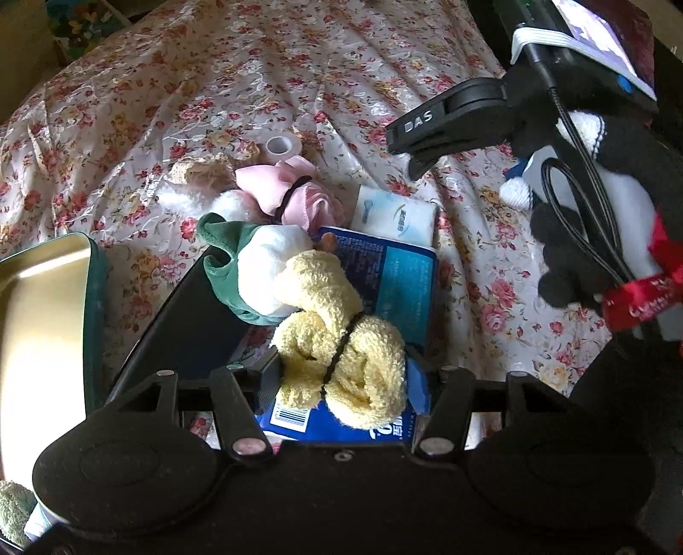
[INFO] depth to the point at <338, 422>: 17 cm
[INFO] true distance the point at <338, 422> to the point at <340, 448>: 12 cm
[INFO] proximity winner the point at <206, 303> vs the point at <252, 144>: the point at <206, 303>
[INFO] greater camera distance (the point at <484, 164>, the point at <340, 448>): the point at <484, 164>
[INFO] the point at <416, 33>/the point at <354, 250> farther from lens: the point at <416, 33>
